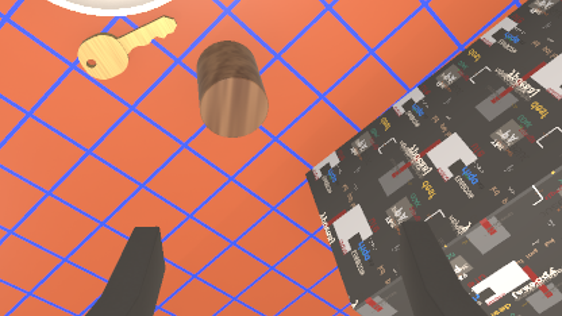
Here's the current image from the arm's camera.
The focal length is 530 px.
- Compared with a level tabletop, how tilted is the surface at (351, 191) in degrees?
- 90°
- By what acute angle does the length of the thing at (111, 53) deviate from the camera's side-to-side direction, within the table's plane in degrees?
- 23°
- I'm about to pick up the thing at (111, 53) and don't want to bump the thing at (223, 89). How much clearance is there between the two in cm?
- 1.6 cm
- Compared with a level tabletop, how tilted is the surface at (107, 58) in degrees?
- 0°
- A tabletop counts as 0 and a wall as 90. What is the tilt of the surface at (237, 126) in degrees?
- 0°
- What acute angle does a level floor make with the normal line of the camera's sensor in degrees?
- 54°
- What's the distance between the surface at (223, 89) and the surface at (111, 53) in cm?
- 5.5 cm
